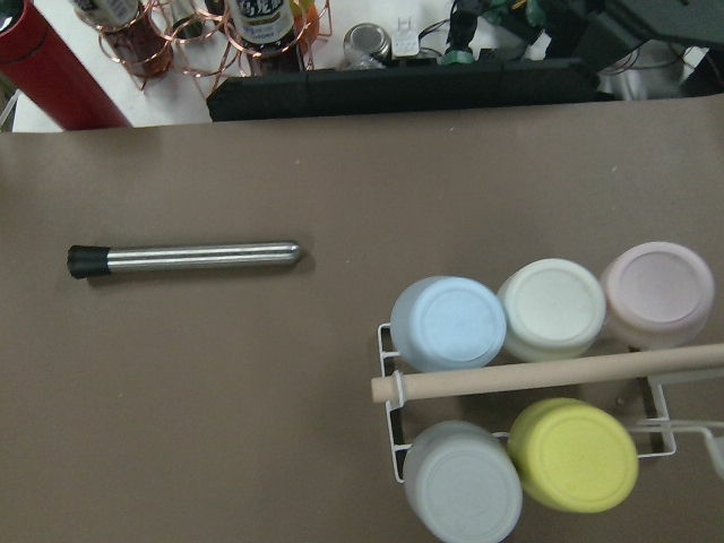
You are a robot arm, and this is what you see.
[INFO] distance from camera to pixel (451,221): 533 mm
[INFO] measured depth of pixel (66,101): 543 mm
[INFO] pixel (222,187) z distance from camera: 549 mm
[INFO] depth at pixel (9,417): 471 mm
[INFO] real distance pixel (584,131) to pixel (66,101): 553 mm
[INFO] range to pixel (89,174): 562 mm
[INFO] lens-to-pixel (345,238) distance: 526 mm
